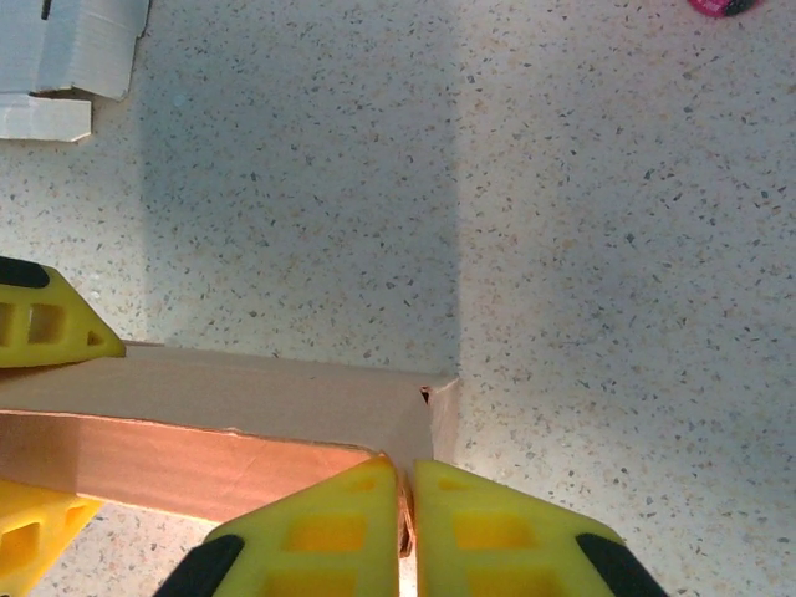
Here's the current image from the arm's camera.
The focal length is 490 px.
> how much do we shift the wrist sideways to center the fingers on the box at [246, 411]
About 3.6 cm left, I think.
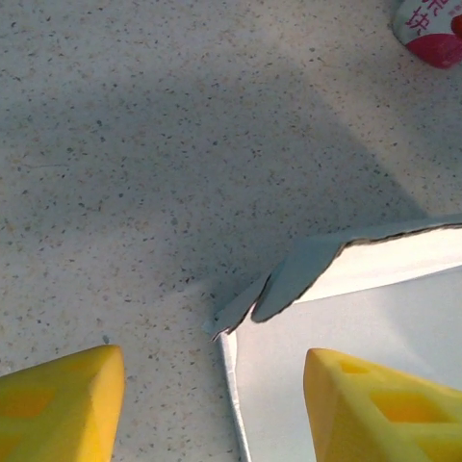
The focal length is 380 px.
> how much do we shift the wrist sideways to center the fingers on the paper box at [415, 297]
About 14.3 cm right, I think.
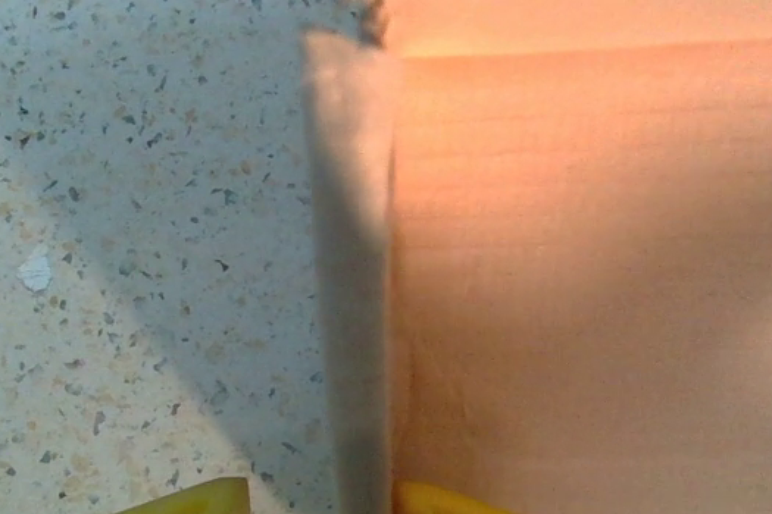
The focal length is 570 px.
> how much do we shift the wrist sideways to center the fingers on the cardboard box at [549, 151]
About 4.2 cm right, I think.
